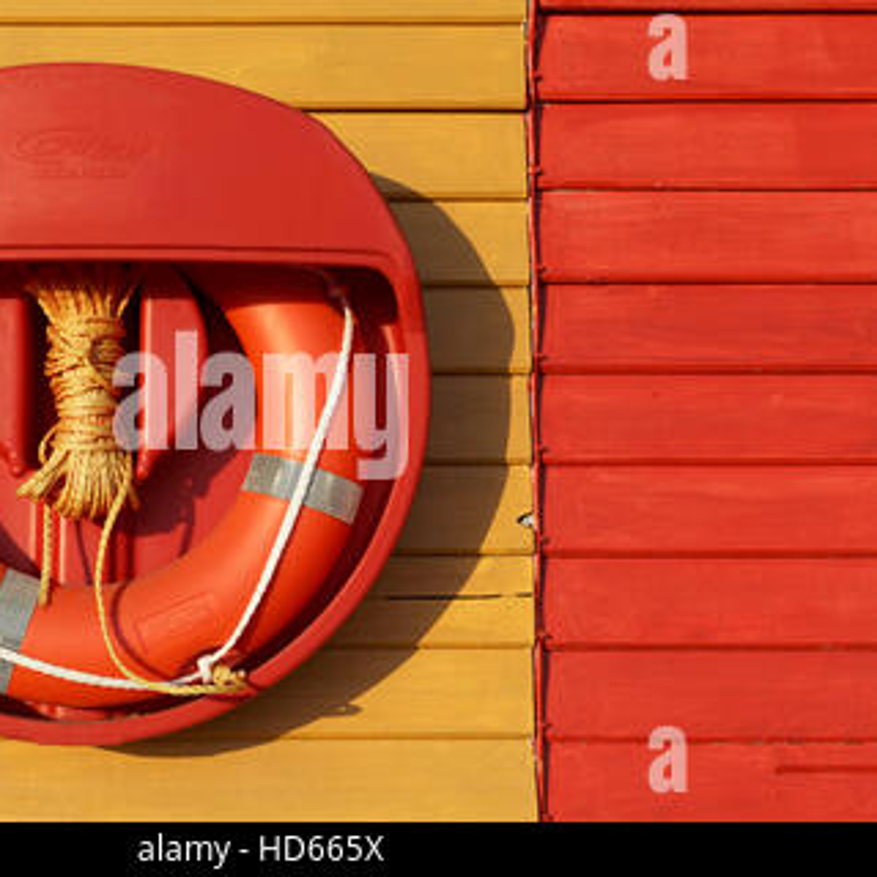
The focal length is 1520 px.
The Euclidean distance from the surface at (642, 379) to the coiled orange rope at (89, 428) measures 0.80 m.
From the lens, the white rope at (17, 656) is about 2.03 m away.
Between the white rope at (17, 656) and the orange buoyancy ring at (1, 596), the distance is 0.09 m.
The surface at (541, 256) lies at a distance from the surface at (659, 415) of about 0.28 m.
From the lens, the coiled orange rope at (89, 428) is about 2.05 m away.
